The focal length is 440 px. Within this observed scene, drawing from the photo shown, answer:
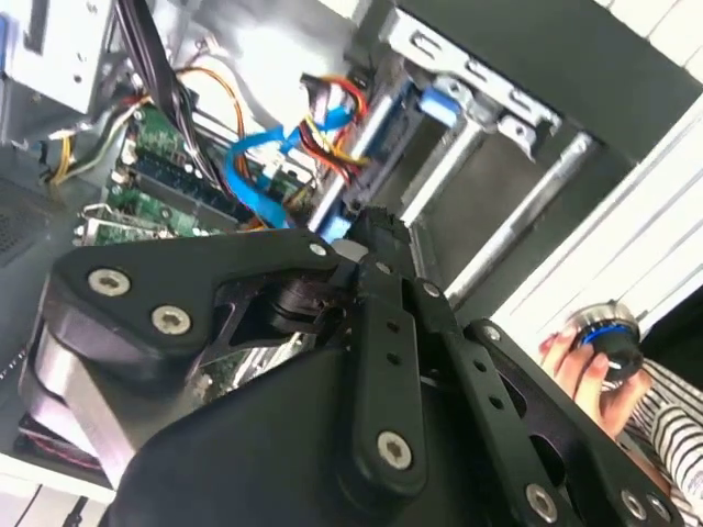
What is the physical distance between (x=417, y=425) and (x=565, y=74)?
156 millimetres

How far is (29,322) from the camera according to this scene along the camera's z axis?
1.193ft

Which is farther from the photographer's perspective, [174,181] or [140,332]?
[174,181]

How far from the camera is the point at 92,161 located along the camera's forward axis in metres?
0.352

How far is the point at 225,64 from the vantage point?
329mm

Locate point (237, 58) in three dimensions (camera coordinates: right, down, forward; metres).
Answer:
(-0.084, -0.153, 0.327)

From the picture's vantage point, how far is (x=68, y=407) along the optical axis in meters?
0.072

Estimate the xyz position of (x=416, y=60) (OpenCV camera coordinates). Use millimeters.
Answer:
(27, -79, 171)

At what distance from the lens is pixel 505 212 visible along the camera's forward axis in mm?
250

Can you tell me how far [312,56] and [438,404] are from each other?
30.4 cm

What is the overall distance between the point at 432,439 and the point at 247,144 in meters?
0.190

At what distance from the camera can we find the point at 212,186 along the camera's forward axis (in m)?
0.362

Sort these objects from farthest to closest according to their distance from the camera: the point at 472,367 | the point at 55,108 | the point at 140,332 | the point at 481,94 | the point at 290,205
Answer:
the point at 290,205 > the point at 55,108 > the point at 481,94 > the point at 472,367 > the point at 140,332

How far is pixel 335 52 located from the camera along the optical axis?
0.324m

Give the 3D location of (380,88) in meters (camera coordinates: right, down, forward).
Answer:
(0.017, -0.096, 0.240)

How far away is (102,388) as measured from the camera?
2.57 inches

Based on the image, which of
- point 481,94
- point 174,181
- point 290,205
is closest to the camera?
point 481,94

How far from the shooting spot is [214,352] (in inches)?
3.76

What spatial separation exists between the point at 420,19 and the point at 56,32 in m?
0.146

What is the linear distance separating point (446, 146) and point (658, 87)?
0.084 m

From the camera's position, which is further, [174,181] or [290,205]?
[174,181]

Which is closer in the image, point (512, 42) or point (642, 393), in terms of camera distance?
point (512, 42)

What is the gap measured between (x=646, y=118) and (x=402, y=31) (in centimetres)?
10.4
